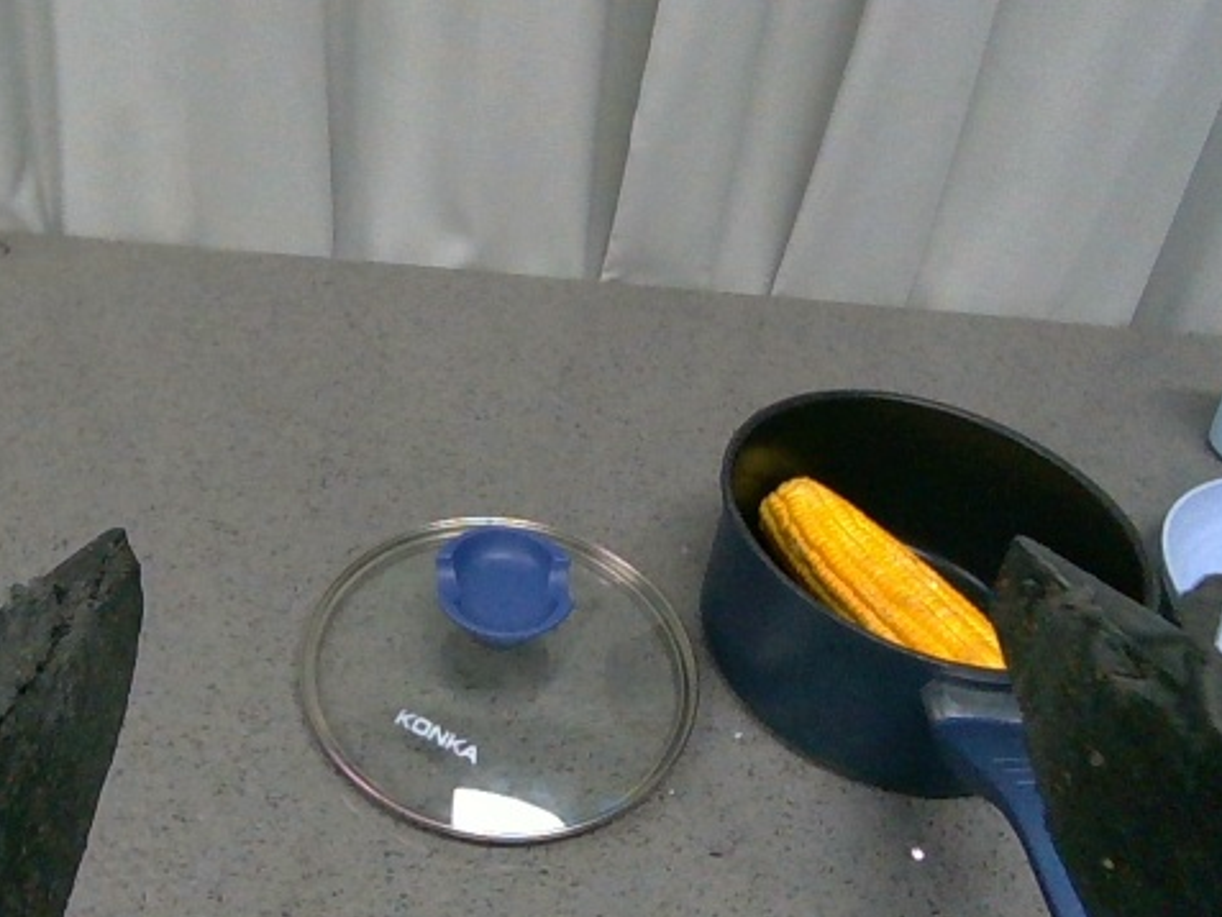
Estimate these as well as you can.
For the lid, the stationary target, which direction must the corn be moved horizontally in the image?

left

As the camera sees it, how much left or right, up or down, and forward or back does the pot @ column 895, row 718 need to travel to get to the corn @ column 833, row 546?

left 2 mm / up 54 mm / forward 58 mm

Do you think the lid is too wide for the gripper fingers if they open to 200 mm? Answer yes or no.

no

